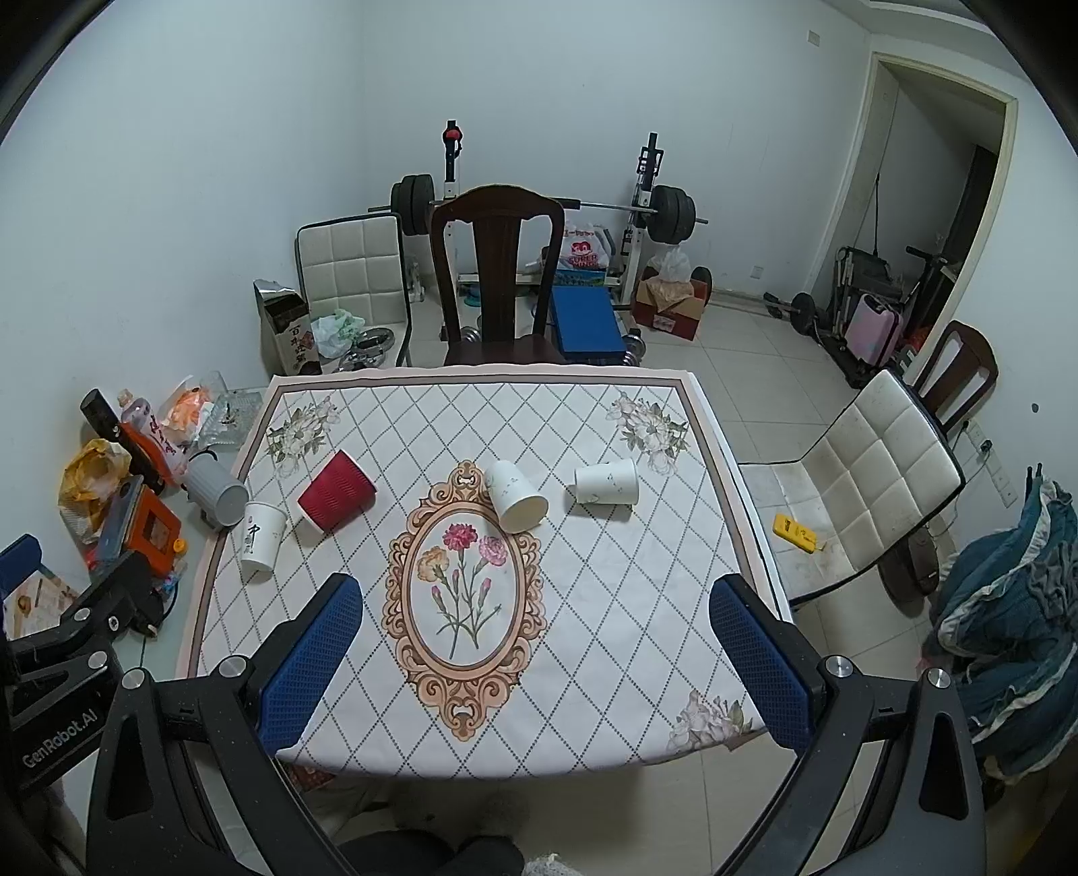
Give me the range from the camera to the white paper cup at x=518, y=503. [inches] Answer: The camera is 21.5 inches from the white paper cup at x=518, y=503.
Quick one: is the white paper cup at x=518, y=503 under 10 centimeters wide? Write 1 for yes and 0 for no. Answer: 1
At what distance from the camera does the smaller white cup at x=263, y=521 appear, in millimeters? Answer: I'd say 503 millimeters.
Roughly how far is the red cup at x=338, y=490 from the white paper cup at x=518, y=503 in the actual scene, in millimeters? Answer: It's about 256 millimeters.
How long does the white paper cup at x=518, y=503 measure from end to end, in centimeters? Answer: Roughly 10.5 centimeters.
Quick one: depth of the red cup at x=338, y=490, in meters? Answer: It's 0.541 meters away.
